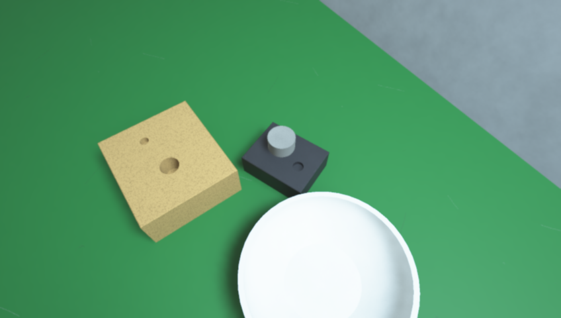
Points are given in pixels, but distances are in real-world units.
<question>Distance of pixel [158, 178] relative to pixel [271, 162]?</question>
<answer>0.098 m</answer>
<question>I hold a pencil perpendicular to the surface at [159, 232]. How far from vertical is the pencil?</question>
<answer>90 deg</answer>
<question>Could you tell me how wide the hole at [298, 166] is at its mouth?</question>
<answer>0.010 m</answer>
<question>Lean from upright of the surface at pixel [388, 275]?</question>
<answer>50 deg</answer>
